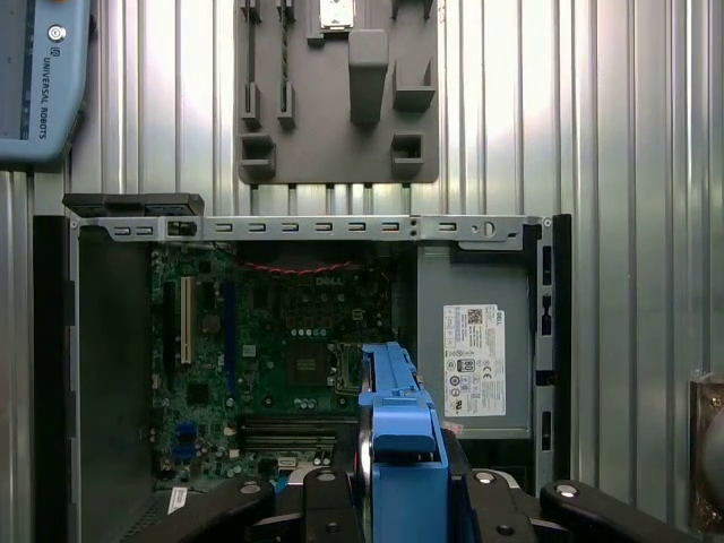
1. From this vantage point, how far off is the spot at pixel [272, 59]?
roughly 458 millimetres
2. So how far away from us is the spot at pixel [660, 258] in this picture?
roughly 470 millimetres
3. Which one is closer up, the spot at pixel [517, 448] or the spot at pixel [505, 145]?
the spot at pixel [517, 448]
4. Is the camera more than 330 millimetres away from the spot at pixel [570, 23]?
yep
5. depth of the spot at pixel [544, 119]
roughly 470 millimetres
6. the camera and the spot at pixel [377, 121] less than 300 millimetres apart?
nope
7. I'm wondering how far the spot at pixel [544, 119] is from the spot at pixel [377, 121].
roughly 178 millimetres
